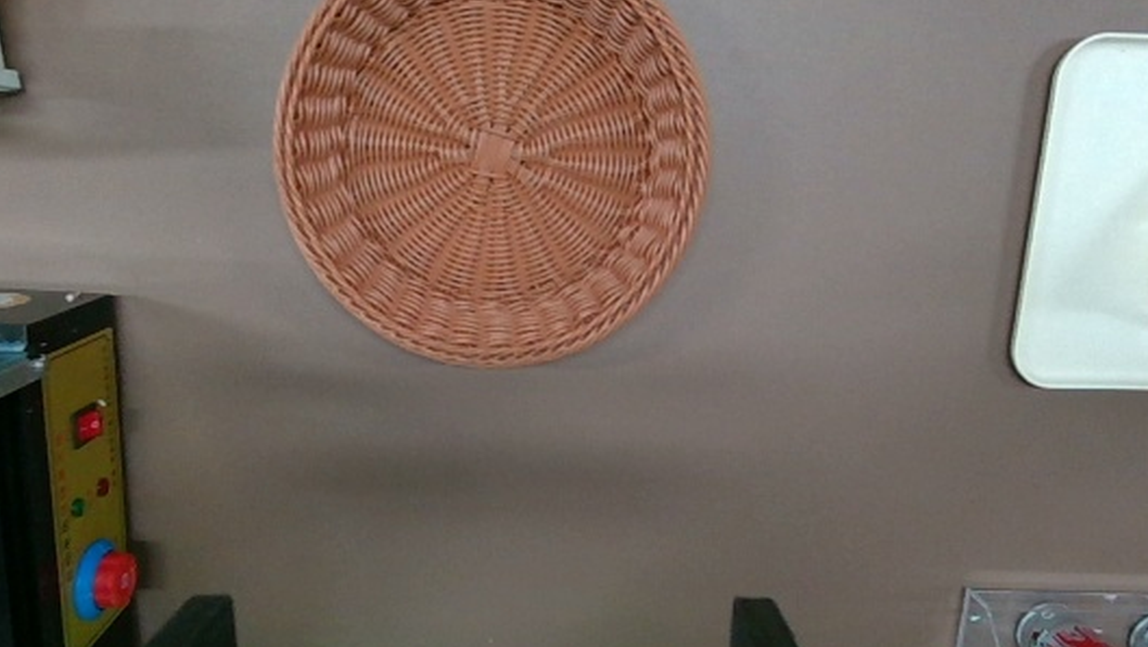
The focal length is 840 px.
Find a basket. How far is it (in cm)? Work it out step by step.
Position in the image: (495, 140)
Endpoints: (276, 143), (708, 143)
Size in the image = 708 - 276 = 432 px
Real size ~ 28.9 cm
Distance from the camera = focal length * real size / size in the image = 840 * 28.9 / 432 = 56.2 cm
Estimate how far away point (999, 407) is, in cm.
67.3
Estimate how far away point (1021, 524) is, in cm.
69.7
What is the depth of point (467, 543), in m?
0.692
